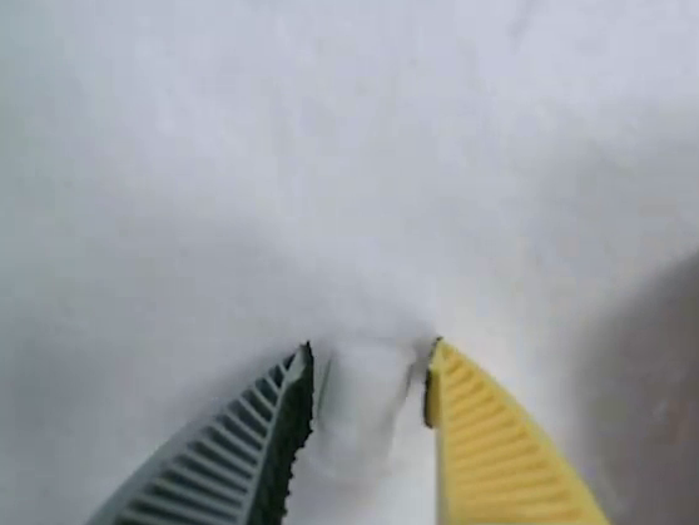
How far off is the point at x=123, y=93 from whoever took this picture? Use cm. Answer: 12.2 cm
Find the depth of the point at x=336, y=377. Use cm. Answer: 12.7 cm
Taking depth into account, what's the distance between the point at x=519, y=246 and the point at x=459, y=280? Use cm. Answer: 1.5 cm
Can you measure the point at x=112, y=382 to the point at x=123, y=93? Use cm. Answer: 7.0 cm
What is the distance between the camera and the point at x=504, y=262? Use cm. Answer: 13.0 cm
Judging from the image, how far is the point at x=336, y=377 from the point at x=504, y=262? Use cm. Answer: 4.7 cm
